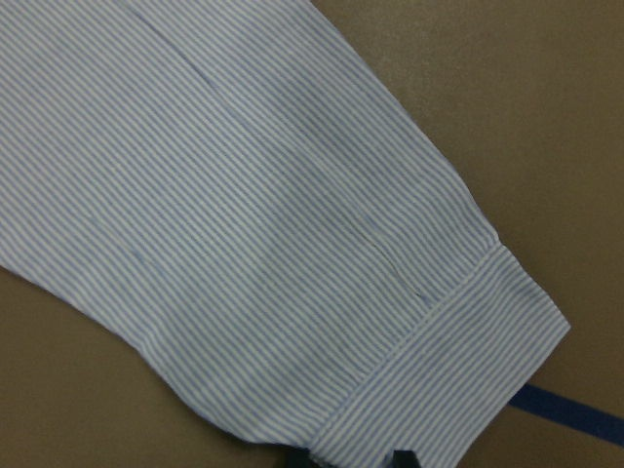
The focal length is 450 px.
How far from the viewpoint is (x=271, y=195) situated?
0.169 meters

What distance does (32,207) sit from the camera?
0.163 metres

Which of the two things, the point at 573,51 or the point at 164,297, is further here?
the point at 573,51

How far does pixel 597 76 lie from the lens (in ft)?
0.610

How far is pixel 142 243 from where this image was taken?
164 mm

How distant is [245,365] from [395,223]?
7.6 centimetres

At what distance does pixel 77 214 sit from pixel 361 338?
113 mm

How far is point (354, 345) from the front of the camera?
16.6 cm

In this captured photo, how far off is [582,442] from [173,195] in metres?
0.178

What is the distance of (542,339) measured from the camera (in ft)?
0.560

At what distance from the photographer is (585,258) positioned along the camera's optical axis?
177 millimetres

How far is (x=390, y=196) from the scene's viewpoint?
0.173 metres

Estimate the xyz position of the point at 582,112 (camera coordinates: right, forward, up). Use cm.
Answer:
(11.0, 18.4, 4.9)

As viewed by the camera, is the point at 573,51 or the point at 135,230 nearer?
the point at 135,230

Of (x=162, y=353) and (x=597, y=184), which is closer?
(x=162, y=353)

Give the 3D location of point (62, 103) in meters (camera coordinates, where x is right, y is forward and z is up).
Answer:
(-0.094, 0.170, 0.049)

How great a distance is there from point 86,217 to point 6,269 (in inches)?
1.31

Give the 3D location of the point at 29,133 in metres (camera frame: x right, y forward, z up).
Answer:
(-0.106, 0.168, 0.037)

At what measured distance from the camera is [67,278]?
0.160m

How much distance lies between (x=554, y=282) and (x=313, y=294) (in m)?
0.094

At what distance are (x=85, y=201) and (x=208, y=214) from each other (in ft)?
0.147
